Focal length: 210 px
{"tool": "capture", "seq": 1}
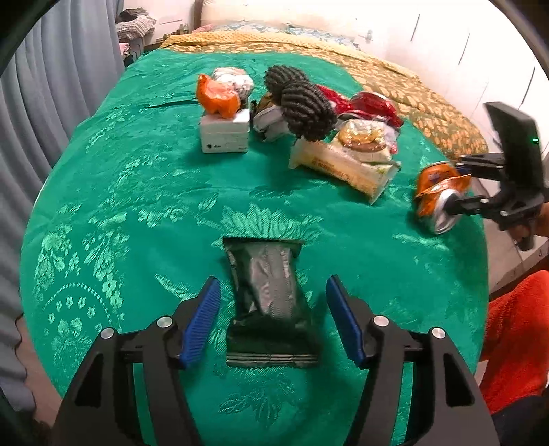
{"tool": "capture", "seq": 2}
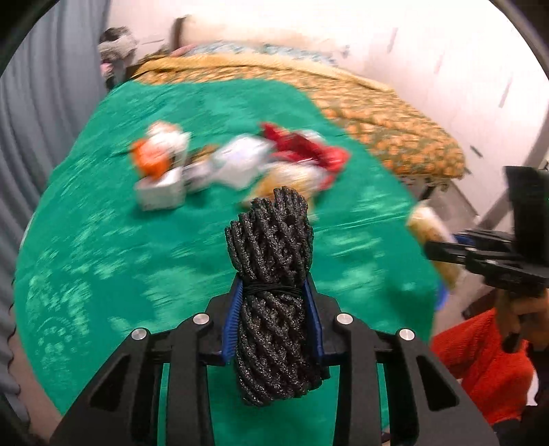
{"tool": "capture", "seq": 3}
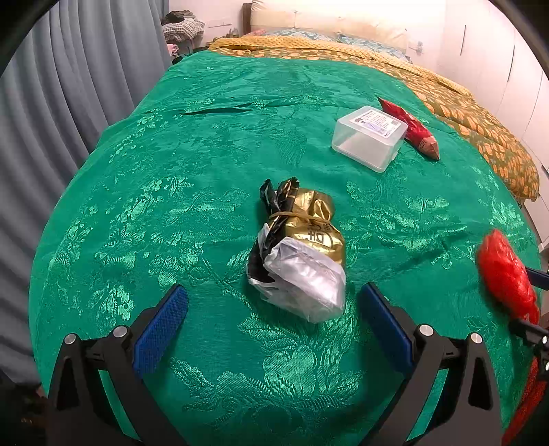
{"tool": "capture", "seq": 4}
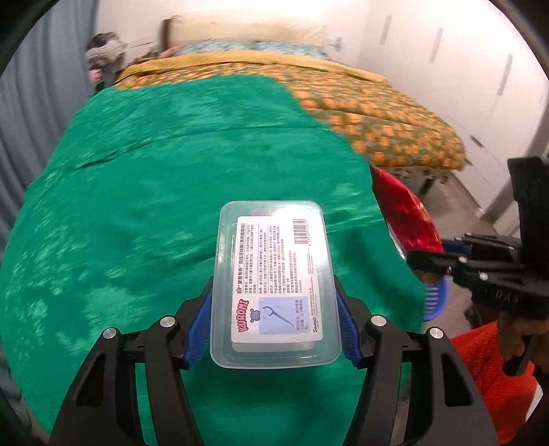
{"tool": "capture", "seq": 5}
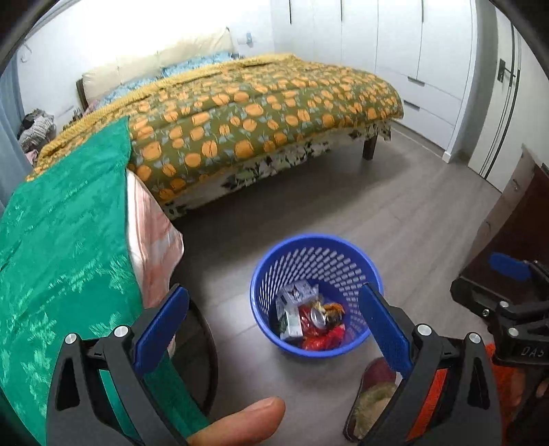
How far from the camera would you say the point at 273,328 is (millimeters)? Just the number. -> 503
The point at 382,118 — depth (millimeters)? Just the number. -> 727
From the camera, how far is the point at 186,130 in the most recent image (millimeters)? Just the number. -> 458
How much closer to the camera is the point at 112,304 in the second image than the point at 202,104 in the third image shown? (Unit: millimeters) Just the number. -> 115
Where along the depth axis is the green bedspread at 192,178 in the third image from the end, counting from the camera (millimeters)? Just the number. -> 165
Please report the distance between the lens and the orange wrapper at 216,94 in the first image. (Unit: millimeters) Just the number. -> 152
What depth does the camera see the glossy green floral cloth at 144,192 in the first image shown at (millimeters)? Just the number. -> 161
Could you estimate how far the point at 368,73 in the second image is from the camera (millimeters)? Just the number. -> 2051
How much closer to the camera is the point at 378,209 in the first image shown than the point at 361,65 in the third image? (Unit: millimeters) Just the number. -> 329
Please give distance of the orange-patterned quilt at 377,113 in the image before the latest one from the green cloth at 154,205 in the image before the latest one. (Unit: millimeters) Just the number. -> 732
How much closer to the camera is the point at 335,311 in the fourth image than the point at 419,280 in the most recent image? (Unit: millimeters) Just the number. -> 523
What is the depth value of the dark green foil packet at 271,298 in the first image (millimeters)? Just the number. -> 110
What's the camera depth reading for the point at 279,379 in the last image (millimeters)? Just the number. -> 469
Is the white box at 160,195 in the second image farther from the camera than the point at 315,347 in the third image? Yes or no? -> yes
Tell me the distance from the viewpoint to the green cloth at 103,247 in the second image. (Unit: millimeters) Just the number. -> 177
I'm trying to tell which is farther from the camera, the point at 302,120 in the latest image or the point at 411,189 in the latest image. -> point at 411,189 in the latest image
